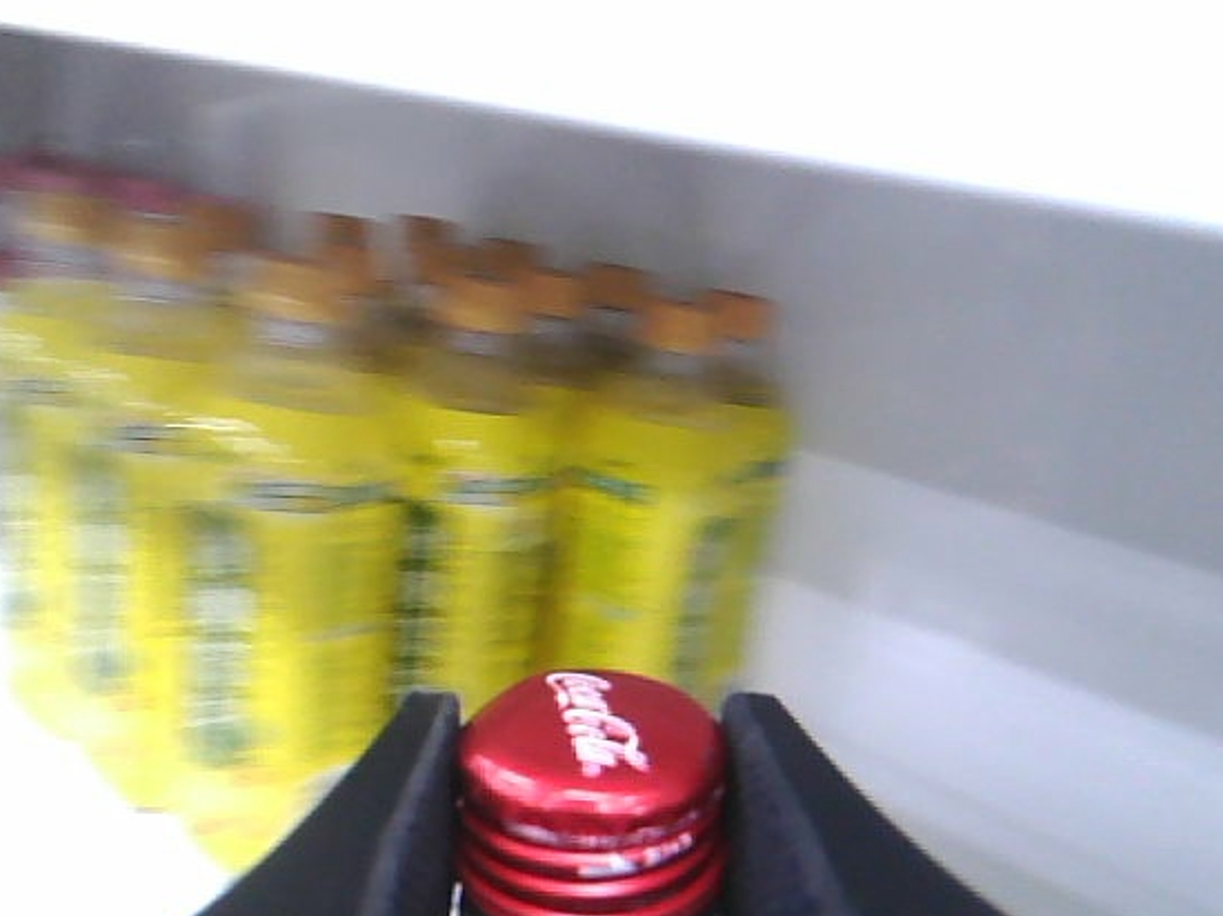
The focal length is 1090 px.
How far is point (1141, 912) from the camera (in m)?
0.47
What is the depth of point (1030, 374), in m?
0.46
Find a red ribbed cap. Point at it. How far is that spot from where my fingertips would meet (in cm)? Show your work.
Where the fingertips would meet: at (586, 774), depth ~ 12.0 cm
Red ribbed cap: at (592, 772), depth ~ 10.2 cm
Ahead = object depth - fingertip depth = 10.2 - 12.0 = -1.8 cm
Right of the fingertips ~ 0.1 cm
Down from the fingertips ~ -0.5 cm
Distance = sqrt(ahead**2 + right**2 + down**2) = sqrt((-1.8)**2 + 0.1**2 + (-0.5)**2) = 1.9 cm
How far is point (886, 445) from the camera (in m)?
0.50
